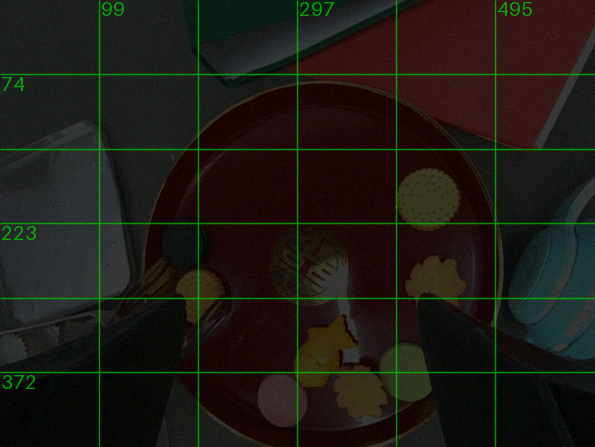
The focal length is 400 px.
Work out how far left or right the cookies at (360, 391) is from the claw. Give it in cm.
4.2 cm to the right to line up with the cookies at (360, 391).

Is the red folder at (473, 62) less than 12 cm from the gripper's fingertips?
Nope.

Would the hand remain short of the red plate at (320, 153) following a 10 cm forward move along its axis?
Yep.

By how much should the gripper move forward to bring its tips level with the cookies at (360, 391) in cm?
Approx. 3.3 cm.

